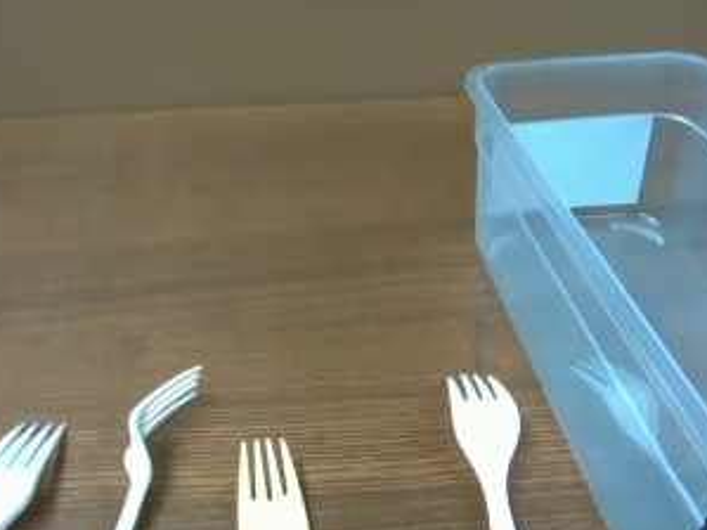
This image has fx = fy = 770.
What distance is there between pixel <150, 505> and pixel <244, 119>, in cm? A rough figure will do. About 36 cm
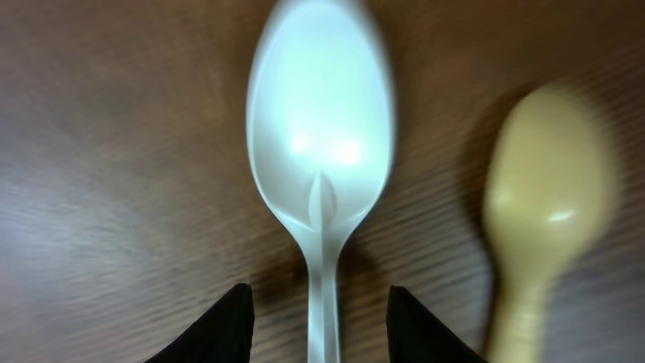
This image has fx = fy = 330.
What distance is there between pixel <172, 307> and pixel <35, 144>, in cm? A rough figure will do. About 6 cm
